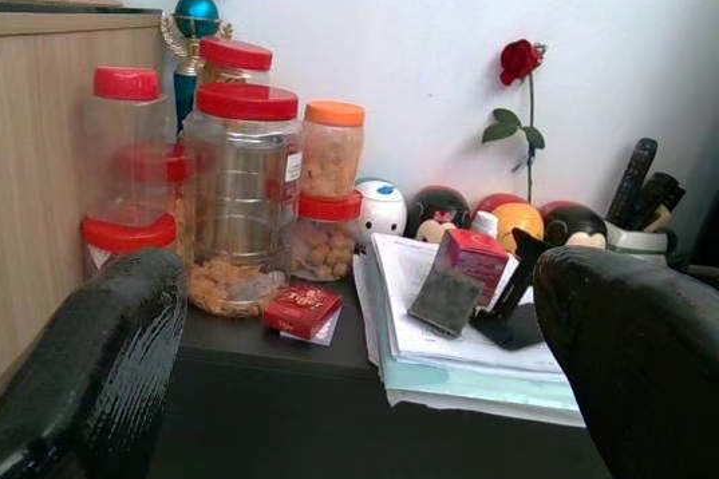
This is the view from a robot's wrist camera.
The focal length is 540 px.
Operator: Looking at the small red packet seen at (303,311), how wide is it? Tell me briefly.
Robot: 0.064 m, roughly.
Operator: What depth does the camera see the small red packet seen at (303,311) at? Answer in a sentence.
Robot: I'd estimate 0.618 m.
